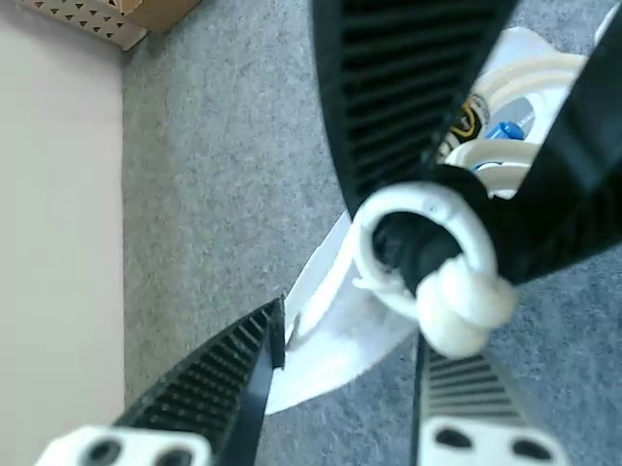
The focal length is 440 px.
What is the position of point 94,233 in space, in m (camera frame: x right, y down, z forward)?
(-0.253, 0.000, 0.515)

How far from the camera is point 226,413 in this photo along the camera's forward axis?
8.7cm

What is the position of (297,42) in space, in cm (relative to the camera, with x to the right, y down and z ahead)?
(-1.1, -16.1, 36.9)

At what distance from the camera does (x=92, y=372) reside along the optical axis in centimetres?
48.2

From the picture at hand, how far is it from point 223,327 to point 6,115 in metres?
0.33

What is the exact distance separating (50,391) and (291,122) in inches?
14.36

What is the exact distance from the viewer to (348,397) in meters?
0.31

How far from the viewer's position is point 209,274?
1.405 feet

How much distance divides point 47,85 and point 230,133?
255mm

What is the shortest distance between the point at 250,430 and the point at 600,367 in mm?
202

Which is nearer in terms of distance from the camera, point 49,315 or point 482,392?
point 482,392

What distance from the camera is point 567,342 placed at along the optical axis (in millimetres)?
229

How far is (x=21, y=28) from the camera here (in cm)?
49.6

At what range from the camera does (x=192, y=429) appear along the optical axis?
0.08m

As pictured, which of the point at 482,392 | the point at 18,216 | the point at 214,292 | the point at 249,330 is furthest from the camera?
the point at 18,216

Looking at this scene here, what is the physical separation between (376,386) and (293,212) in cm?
14.8

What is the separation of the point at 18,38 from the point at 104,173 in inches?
6.77

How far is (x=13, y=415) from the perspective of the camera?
419 millimetres

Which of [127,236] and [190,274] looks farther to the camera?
[127,236]

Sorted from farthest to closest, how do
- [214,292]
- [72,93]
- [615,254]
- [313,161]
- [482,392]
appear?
[72,93], [214,292], [313,161], [615,254], [482,392]

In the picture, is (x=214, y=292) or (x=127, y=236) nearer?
(x=214, y=292)

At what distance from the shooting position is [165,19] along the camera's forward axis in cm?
50.6

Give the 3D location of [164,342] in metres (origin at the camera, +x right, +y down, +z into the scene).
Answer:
(-0.156, 0.116, 0.471)
